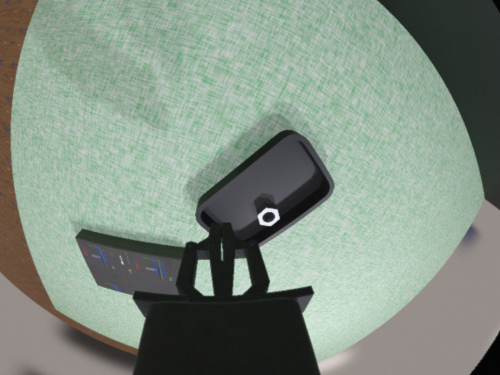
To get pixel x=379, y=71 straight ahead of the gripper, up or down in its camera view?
Up.

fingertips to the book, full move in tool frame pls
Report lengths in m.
Left by 0.144 m; down by 0.140 m; forward by 0.074 m.

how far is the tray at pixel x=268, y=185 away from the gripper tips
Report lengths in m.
~0.108 m.

